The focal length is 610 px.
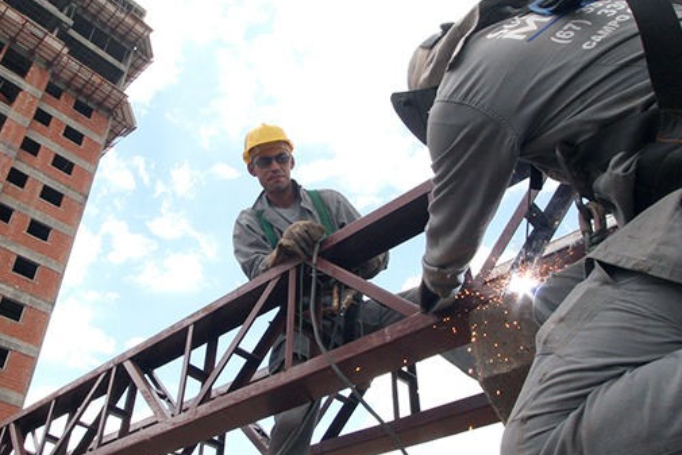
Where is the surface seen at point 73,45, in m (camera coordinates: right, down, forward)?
(-17.21, -11.68, 37.68)

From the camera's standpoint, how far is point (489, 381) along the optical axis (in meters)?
2.59

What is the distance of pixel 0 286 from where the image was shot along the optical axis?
26071 millimetres

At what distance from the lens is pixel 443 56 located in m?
2.20

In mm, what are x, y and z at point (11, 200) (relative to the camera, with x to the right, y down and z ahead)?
(-16263, -1324, 28605)

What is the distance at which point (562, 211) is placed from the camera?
3.33m

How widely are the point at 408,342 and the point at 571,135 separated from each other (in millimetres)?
1871

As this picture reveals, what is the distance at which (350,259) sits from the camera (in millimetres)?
4192

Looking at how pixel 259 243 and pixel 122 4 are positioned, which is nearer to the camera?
pixel 259 243

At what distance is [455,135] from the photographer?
1973 mm

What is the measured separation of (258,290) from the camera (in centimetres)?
453

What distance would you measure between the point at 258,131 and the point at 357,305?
1.66m

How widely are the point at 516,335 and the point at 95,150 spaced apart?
3573 cm

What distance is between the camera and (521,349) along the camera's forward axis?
256cm

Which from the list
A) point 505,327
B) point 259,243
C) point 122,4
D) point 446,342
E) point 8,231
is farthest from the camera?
point 122,4

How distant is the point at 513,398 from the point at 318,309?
66.4 inches

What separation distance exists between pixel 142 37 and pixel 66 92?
767 centimetres

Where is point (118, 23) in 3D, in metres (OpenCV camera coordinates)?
(-14.91, -13.56, 39.37)

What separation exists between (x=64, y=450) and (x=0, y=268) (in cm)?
2457

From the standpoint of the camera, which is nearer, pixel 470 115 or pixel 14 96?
pixel 470 115

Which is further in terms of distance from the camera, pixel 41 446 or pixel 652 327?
pixel 41 446

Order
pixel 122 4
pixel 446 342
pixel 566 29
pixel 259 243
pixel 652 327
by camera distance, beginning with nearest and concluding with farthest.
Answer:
pixel 652 327 → pixel 566 29 → pixel 446 342 → pixel 259 243 → pixel 122 4

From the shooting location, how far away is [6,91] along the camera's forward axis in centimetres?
3159
